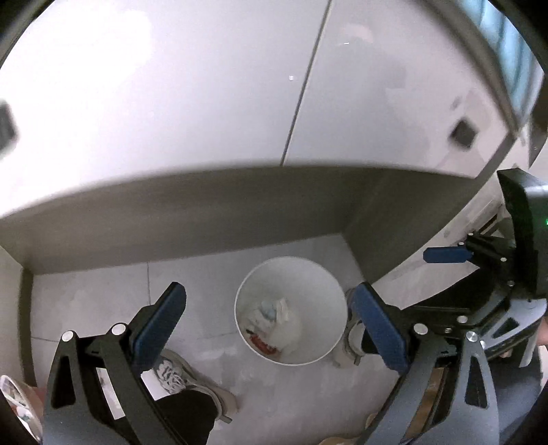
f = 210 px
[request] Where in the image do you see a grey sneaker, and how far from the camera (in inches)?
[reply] (178, 373), 15.7 inches
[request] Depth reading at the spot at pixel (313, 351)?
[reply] Approximately 17.3 inches.
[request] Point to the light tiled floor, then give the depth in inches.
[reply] (102, 291), 20.9 inches
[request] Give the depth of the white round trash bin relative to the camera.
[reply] Approximately 18.2 inches.
